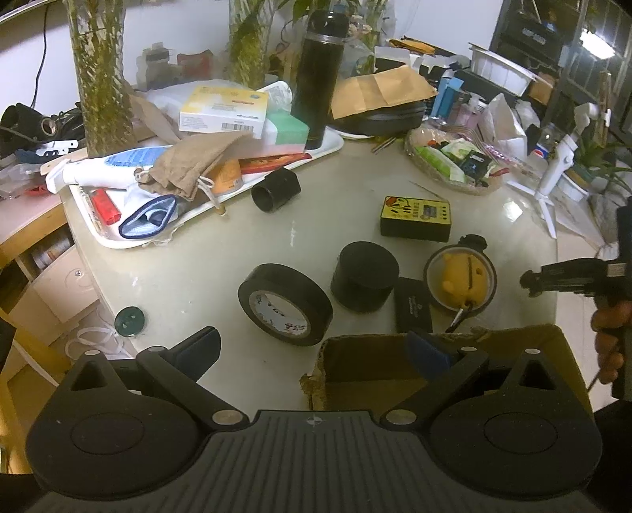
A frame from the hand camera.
If the image were mistakenly rotated a full 360 degrees, which side of centre would the flat black case at pixel (413, 310) land on, left or right? Right
If you swept your eyes up from the bottom edge of the picture, which of the black hexagonal tube or the black flask would you come to first? The black hexagonal tube
Does the black hexagonal tube fail to be farther from the lens than the black tape roll? No
Using top-left origin pixel coordinates, which of the black flask or the black round cap at pixel (365, 280) has the maximum vertical coordinate? The black round cap
